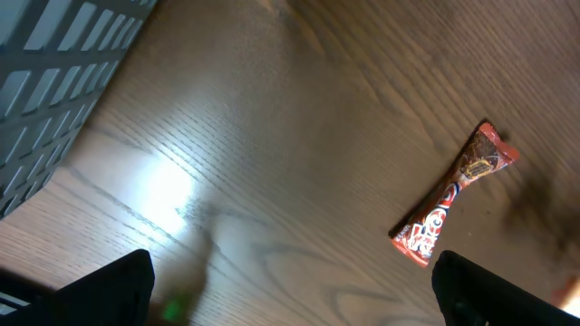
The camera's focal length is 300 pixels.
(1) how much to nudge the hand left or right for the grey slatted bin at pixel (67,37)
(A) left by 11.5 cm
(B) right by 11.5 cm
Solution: A
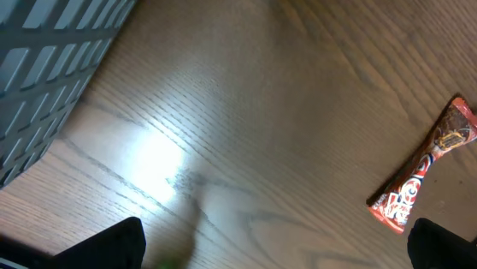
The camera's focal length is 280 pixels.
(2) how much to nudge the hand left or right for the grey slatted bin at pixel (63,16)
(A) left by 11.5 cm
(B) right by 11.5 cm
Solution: A
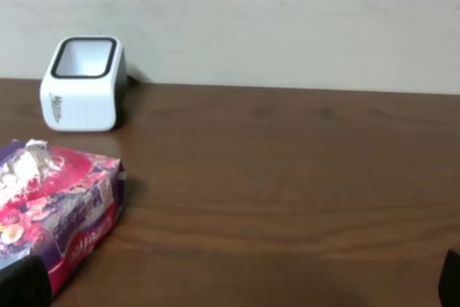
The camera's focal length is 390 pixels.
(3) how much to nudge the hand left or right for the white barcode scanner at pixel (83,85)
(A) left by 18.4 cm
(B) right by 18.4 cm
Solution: A
